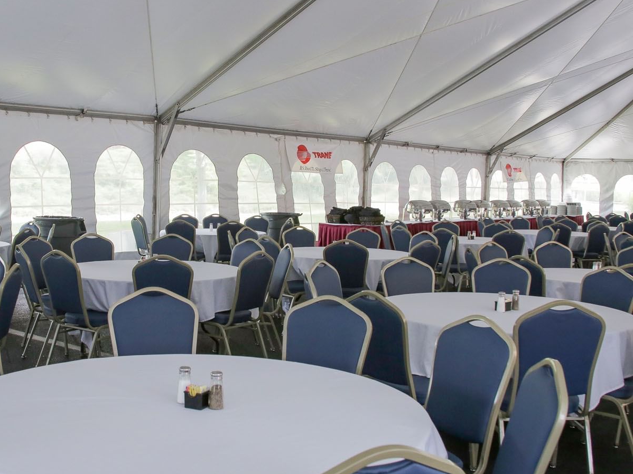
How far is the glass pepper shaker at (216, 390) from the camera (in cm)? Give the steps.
Edges: (216, 370), (216, 410)
Actual size: about 13.3 cm
Size in pixels = 410 - 370 = 40 px
Focal length: about 630 px
Distance = focal length * actual size / size in pixels = 630 * 13.3 / 40 = 209.5 cm
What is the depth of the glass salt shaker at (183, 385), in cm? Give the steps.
Edges: (185, 366), (182, 405)
Actual size: about 13.6 cm
Size in pixels = sqrt((185 - 182)^2 + (405 - 366)^2) = 39 px
Distance = focal length * actual size / size in pixels = 630 * 13.6 / 39 = 219.7 cm
